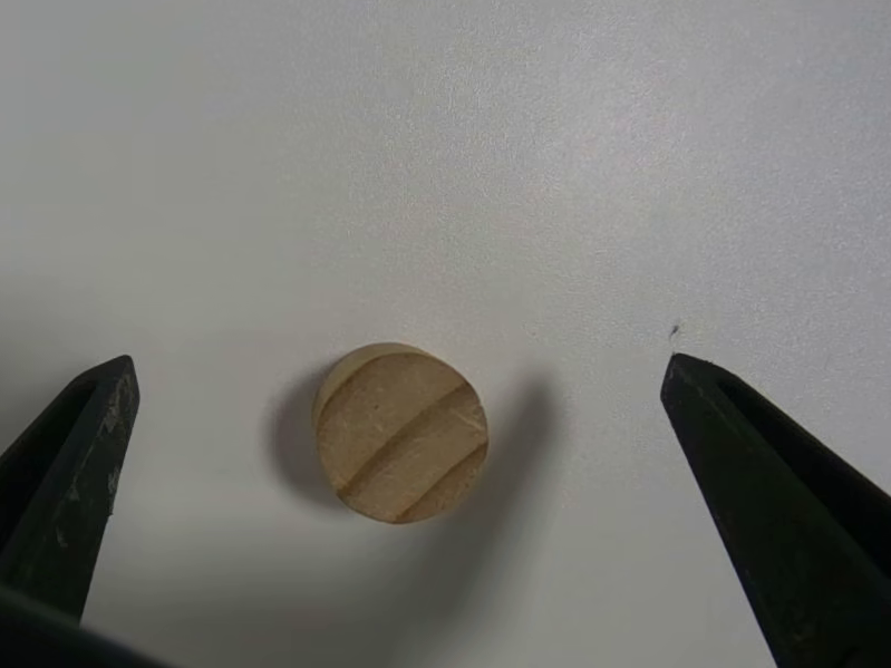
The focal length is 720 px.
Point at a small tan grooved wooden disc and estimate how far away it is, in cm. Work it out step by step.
Position in the image: (400, 434)
Opposite edges: (382, 344), (418, 520)
Apparent size = √((418 − 382)² + (520 − 344)²) = 180 px
Real size ≈ 3.3 cm
Distance = focal length × real size ÷ apparent size = 720 × 3.3 ÷ 180 = 13.2 cm
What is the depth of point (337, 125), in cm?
14.3
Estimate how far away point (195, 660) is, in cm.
15.7
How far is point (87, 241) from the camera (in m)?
0.143
